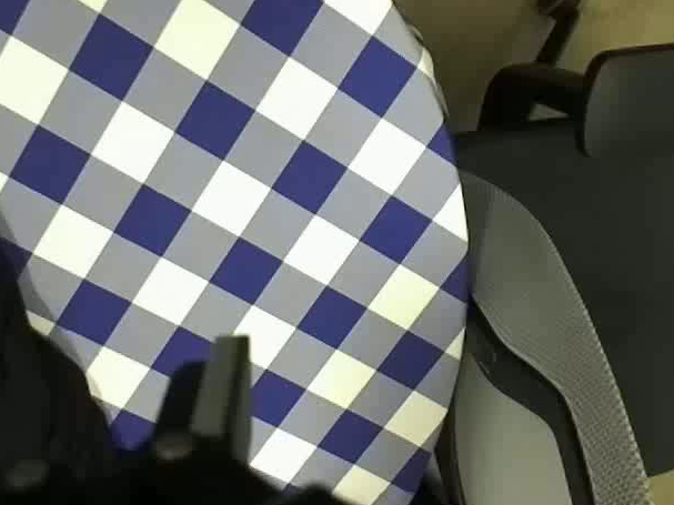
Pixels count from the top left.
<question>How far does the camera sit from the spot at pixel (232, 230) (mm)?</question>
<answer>515mm</answer>
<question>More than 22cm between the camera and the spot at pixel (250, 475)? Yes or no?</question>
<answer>No</answer>
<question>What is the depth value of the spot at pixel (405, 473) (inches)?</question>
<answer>24.0in</answer>
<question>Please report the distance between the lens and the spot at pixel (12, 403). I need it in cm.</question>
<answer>51.6cm</answer>
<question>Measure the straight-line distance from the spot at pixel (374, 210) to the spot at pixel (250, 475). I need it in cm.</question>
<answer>41.9cm</answer>
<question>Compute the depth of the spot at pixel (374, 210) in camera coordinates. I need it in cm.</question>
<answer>52.4cm</answer>
